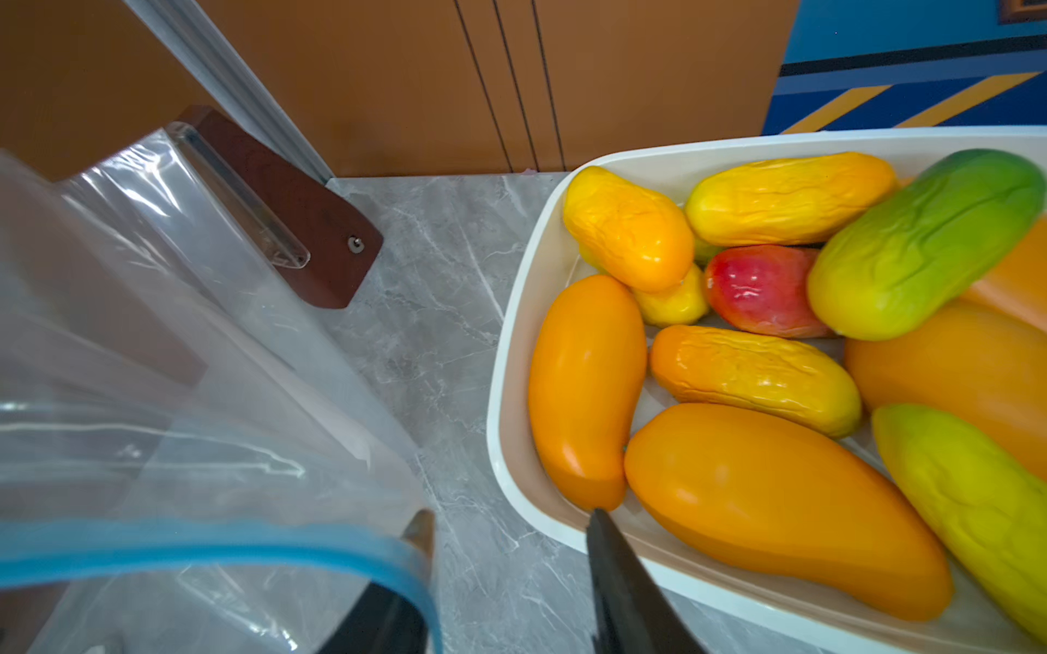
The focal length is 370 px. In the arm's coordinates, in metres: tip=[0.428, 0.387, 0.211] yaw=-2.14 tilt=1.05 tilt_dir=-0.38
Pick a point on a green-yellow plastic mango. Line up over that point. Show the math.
Green-yellow plastic mango: pixel (907, 257)
Where the gripper would land: (581, 546)
Error right in the image ≈ 0.174 m
Error up in the image ≈ 0.114 m
Image right, in the arm's axes = (cos(yaw), sin(yaw)) = (cos(-2.14), sin(-2.14)) = (-0.539, -0.842)
Image up, in the arm's axes = (-sin(yaw), cos(yaw)) = (0.842, -0.539)
Move = error right × image right + error up × image up = 0.174 × (-0.539, -0.842) + 0.114 × (0.842, -0.539) = (0.002, -0.208) m
Goal = tip + move = (0.428, 0.387) + (0.002, -0.208) = (0.430, 0.179) m
Distance to move = √(0.002² + (-0.208)²) = 0.208 m
Lined up before moving (within 0.02 m)? 0.208 ≥ 0.02, so no
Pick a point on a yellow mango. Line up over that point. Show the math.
Yellow mango: pixel (780, 200)
Where the gripper would land: (581, 546)
Error right in the image ≈ 0.141 m
Error up in the image ≈ 0.172 m
Image right, in the arm's axes = (cos(yaw), sin(yaw)) = (cos(-2.14), sin(-2.14)) = (-0.539, -0.842)
Image up, in the arm's axes = (-sin(yaw), cos(yaw)) = (0.842, -0.539)
Move = error right × image right + error up × image up = 0.141 × (-0.539, -0.842) + 0.172 × (0.842, -0.539) = (0.069, -0.211) m
Goal = tip + move = (0.428, 0.387) + (0.069, -0.211) = (0.497, 0.176) m
Distance to move = √(0.069² + (-0.211)²) = 0.222 m
Lined up before moving (within 0.02 m)? 0.222 ≥ 0.02, so no
